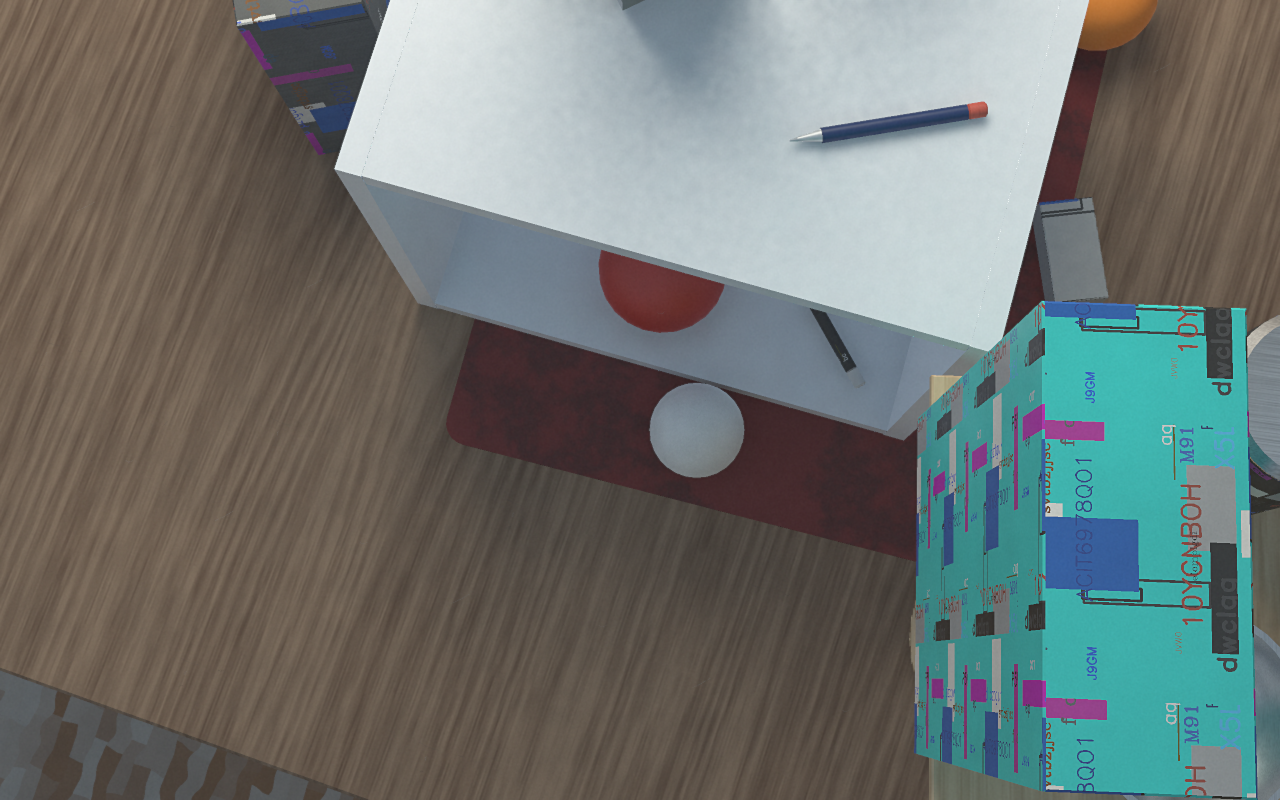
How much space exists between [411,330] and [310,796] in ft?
3.369

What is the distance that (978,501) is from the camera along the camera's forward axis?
0.606 meters

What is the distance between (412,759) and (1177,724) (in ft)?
1.974

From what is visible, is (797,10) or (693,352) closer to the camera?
(797,10)

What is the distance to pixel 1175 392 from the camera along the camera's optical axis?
51.1cm

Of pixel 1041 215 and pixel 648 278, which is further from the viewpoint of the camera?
pixel 1041 215

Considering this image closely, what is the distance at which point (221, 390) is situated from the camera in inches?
40.88

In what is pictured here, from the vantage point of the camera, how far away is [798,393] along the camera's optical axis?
1022 millimetres

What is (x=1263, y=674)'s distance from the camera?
0.725 m

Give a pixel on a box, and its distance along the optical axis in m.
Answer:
[1069,251], 1.025 m

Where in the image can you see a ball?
[696,430]

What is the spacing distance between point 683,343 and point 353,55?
0.270 meters

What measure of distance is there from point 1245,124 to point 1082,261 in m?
0.155

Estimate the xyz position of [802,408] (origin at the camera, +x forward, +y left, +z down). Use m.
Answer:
(1.025, -0.102, 0.005)

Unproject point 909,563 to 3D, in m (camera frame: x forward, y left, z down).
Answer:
(1.018, -0.168, 0.102)

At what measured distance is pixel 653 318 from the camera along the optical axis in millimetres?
976

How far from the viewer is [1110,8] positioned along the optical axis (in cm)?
101.2

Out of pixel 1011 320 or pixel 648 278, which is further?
pixel 1011 320

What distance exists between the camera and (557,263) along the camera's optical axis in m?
1.037
